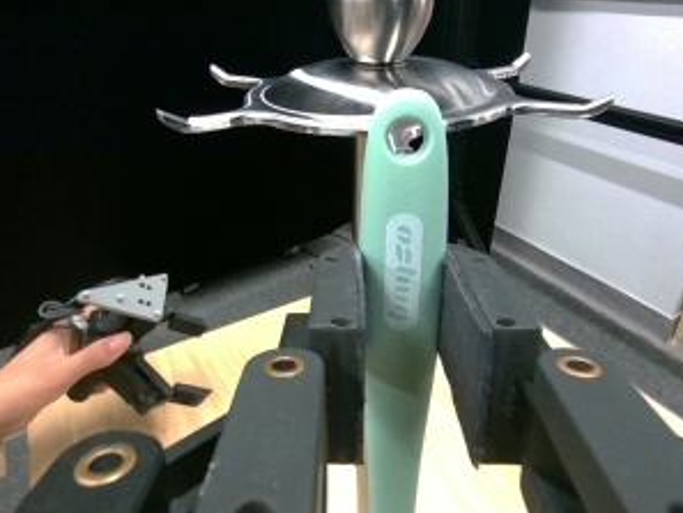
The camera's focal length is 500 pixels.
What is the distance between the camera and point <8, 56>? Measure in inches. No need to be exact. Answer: 43 in
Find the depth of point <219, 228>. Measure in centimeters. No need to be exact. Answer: 156 cm
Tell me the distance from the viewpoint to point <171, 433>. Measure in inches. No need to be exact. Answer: 21 in
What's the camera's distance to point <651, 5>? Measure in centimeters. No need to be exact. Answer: 129 cm
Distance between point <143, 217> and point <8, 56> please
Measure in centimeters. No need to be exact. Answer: 49 cm
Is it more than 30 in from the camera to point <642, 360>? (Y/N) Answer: Y
